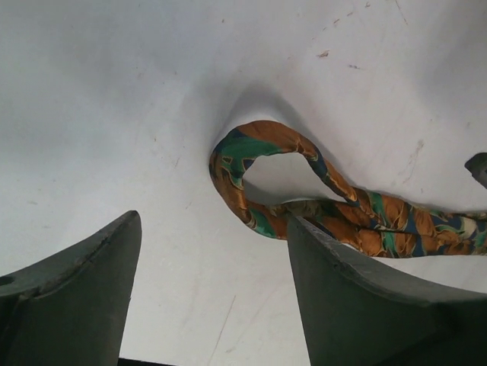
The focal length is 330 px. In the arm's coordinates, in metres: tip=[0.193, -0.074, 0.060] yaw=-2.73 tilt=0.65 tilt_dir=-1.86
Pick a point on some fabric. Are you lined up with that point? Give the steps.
Fabric: pixel (393, 229)
Where the gripper would land if lowered straight down: (171, 181)
Gap right in the image ≈ 0.202 m
Gap up in the image ≈ -0.079 m
Image right, in the arm's axes = (cos(yaw), sin(yaw)) = (cos(-2.73), sin(-2.73)) = (-0.916, -0.400)
Image up, in the arm's axes = (-sin(yaw), cos(yaw)) = (0.400, -0.916)
Move = gap right × image right + gap up × image up = 0.202 × (-0.916, -0.400) + (-0.079) × (0.400, -0.916) = (-0.217, -0.008) m
New position = tip + move = (0.193, -0.074) + (-0.217, -0.008) = (-0.024, -0.082) m
Length of the move = √((-0.217)² + (-0.008)²) = 0.217 m
Lined up (within 0.02 m)? 0.217 ≥ 0.02, so no
